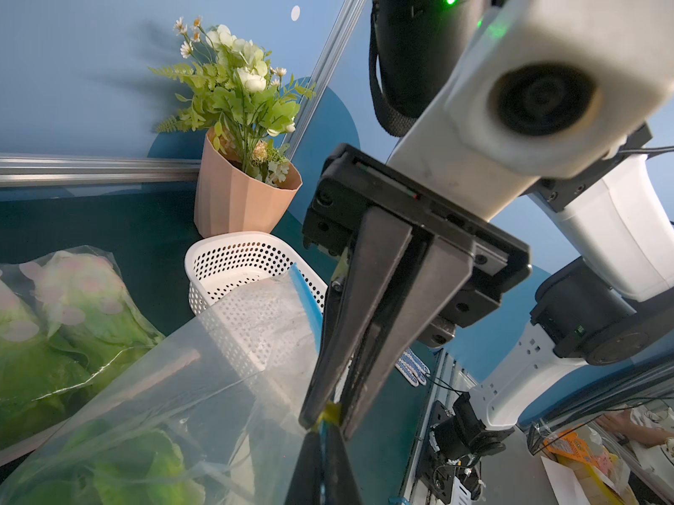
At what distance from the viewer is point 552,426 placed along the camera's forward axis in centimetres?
72.2

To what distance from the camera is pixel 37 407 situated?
0.690 ft

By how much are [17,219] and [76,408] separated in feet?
1.059

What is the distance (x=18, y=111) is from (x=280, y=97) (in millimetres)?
348

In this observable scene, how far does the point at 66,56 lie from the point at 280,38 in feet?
1.223

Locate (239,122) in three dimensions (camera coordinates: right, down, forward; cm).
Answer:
(-16.5, -20.2, 48.1)

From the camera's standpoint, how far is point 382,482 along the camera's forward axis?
0.430 m

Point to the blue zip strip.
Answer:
(306, 297)

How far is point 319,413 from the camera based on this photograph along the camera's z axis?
9.7cm

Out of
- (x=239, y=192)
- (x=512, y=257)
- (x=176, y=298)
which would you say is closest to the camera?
(x=512, y=257)

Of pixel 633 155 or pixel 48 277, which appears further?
pixel 48 277

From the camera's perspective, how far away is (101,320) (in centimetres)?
28.3

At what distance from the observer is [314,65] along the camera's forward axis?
28.93 inches

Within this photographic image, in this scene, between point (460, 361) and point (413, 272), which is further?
point (460, 361)

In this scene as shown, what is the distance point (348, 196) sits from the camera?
0.122 metres

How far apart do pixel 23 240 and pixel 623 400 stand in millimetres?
1147

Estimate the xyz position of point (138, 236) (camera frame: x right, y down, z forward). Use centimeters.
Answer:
(-34.9, -2.5, 48.0)

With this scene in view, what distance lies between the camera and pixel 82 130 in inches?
16.46
